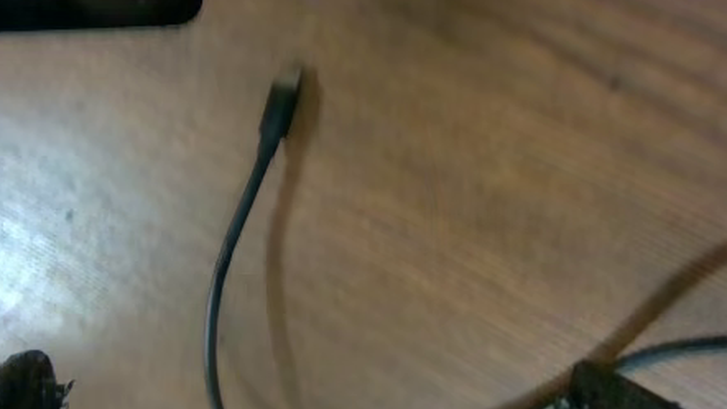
Please report the distance between the lens and the point at (x=232, y=238). In centimeters, please. Answer in a sentence. Answer: The estimated depth of the point at (x=232, y=238) from the camera is 19.6 cm.
Checking: how far is the point at (x=726, y=261) from my camera right now? In centimeters, please. Answer in a sentence. Answer: The image puts the point at (x=726, y=261) at a depth of 16.7 cm.
how far away is the point at (x=560, y=360) from the camera in this shot
In centimeters, please. Answer in a sentence. Answer: The estimated depth of the point at (x=560, y=360) from the camera is 17.8 cm.
